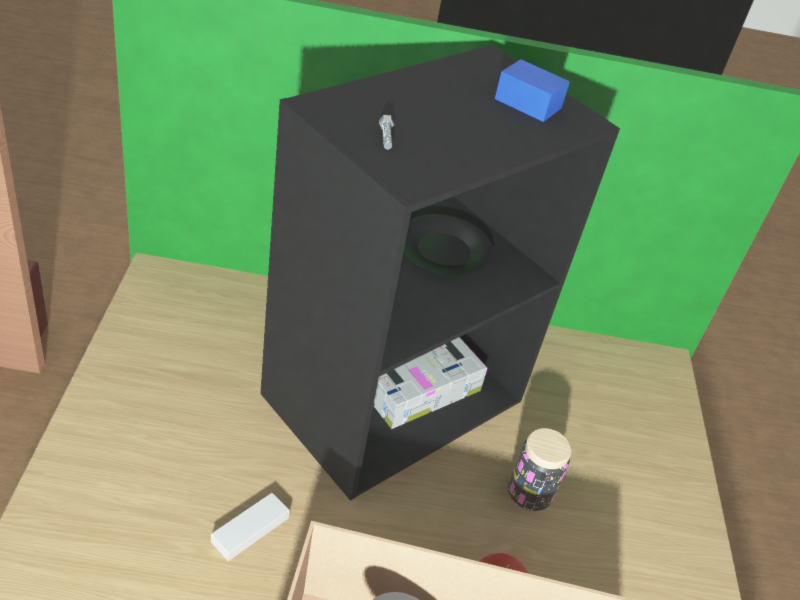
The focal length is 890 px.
Of the jar at pixel (539, 469) and the bolt at pixel (386, 127), which is a longer way from the camera? The jar
Of the surface at (32, 319) and the block at pixel (531, 90), which is a longer way from the camera? The surface at (32, 319)
Of the surface at (310, 308) and the surface at (254, 227), which is a longer way from the camera? The surface at (254, 227)
Of the surface at (481, 480) and the surface at (437, 582), which is a longer way from the camera? The surface at (481, 480)
Of the surface at (392, 555) and the surface at (514, 360), which is a longer way from the camera? The surface at (514, 360)
